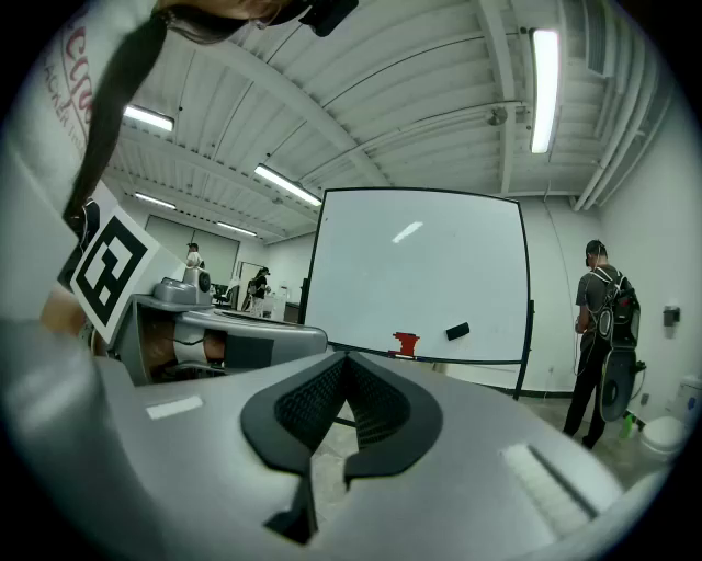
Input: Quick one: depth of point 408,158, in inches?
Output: That's 62.6 inches.
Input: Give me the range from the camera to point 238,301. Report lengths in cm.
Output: Point 238,301 sits about 435.4 centimetres away.
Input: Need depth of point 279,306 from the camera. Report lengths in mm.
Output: The camera is 3902 millimetres from point 279,306.
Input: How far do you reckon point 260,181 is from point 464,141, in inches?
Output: About 110.6 inches, straight-line.
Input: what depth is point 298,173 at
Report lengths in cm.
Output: Around 208.2 centimetres.
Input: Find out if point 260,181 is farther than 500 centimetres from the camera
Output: no
